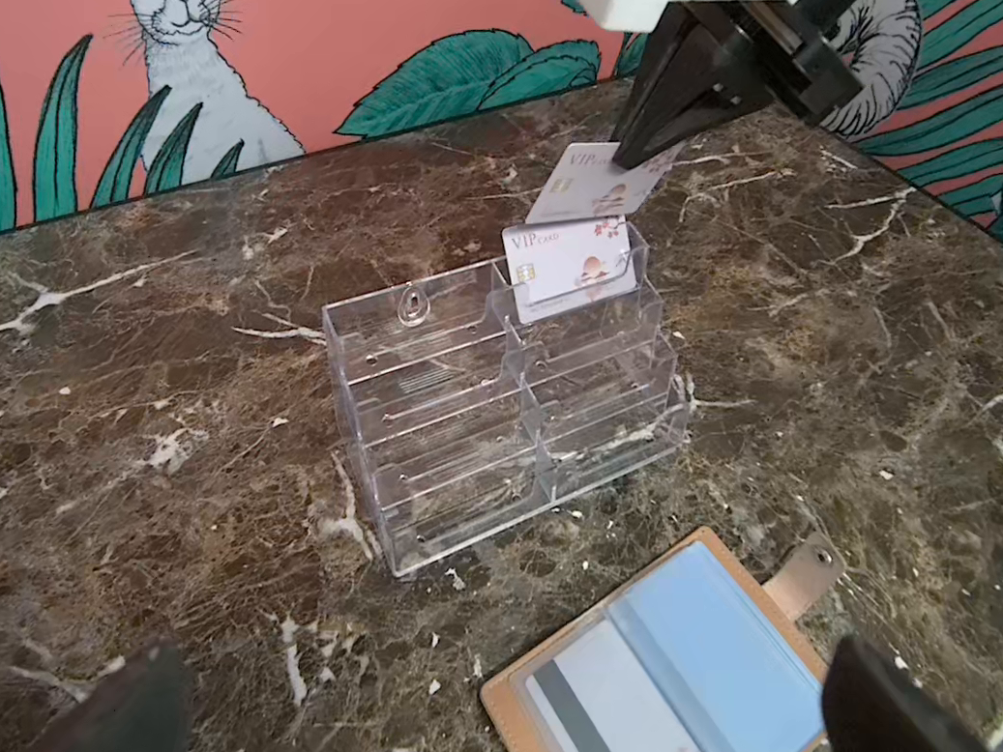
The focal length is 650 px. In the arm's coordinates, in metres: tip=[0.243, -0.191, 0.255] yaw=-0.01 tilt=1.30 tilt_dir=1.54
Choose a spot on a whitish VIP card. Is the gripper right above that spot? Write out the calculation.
Whitish VIP card: pixel (583, 187)
Spot straight below the gripper: below the picture
Offset right in the picture ≈ 0.057 m
Offset up in the picture ≈ 0.264 m
Picture right, in the arm's axes = (cos(yaw), sin(yaw)) = (cos(-0.01), sin(-0.01)) = (1.000, -0.010)
Picture up, in the arm's axes = (-sin(yaw), cos(yaw)) = (0.010, 1.000)
Move = offset right × picture right + offset up × picture up = 0.057 × (1.000, -0.010) + 0.264 × (0.010, 1.000) = (0.060, 0.263) m
Goal = tip + move = (0.243, -0.191) + (0.060, 0.263) = (0.303, 0.072) m
Length of the move = √(0.060² + 0.263²) = 0.270 m
Lined up (within 0.02 m)? 0.270 ≥ 0.02, so no
